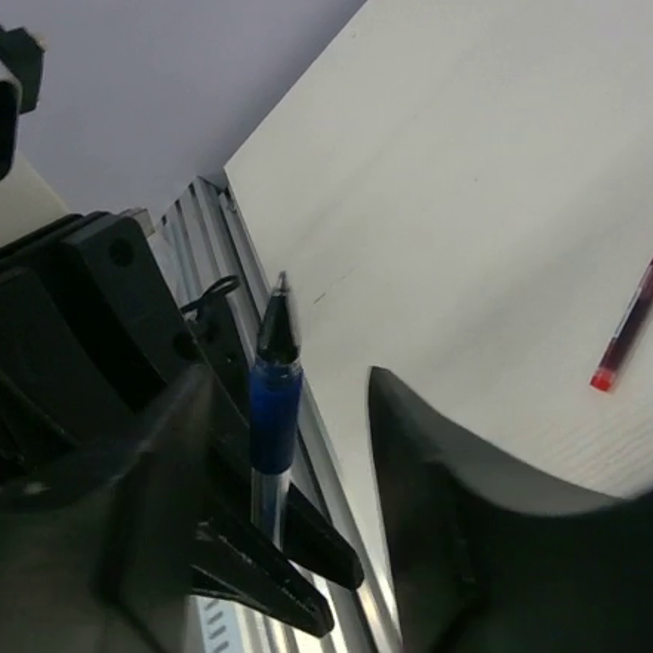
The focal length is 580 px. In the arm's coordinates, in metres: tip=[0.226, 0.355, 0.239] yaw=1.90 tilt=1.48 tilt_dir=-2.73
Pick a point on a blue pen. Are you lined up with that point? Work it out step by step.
Blue pen: pixel (276, 372)
Where the gripper would land if it went straight down: (601, 521)
Error right in the image: about 0.023 m (as if seen from straight overhead; perspective puts the point's pixel left of the landing spot)
Error up in the image: about -0.016 m (as if seen from straight overhead; perspective puts the point's pixel above the landing spot)
Image right, in the arm's axes = (cos(yaw), sin(yaw)) = (cos(1.90), sin(1.90)) = (-0.323, 0.946)
Image up, in the arm's axes = (-sin(yaw), cos(yaw)) = (-0.946, -0.323)
Move = error right * image right + error up * image up = 0.023 * (-0.323, 0.946) + (-0.016) * (-0.946, -0.323) = (0.008, 0.027) m
Target = tip + move = (0.226, 0.355) + (0.008, 0.027) = (0.234, 0.382) m
Length of the move = sqrt(0.008^2 + 0.027^2) = 0.028 m
Lined up (within 0.02 m)? 0.028 >= 0.02, so no
